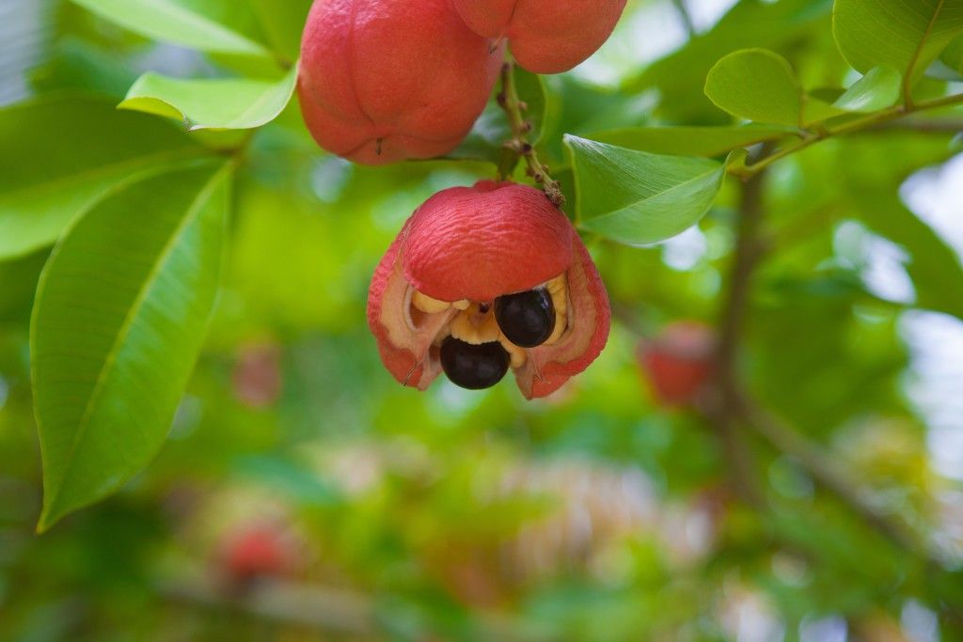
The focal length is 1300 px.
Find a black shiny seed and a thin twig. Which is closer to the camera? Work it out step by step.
Black shiny seed: pixel (474, 363), depth ≈ 43.8 cm
Thin twig: pixel (824, 472), depth ≈ 79.5 cm
Comparison: 43.8 < 79.5
Closer: black shiny seed
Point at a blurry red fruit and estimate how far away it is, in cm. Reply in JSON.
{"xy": [678, 362], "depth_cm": 84.9}
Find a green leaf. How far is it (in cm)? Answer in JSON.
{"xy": [123, 329], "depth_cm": 46.7}
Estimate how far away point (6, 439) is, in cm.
89.0
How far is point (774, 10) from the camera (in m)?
0.51
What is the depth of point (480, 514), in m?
1.06
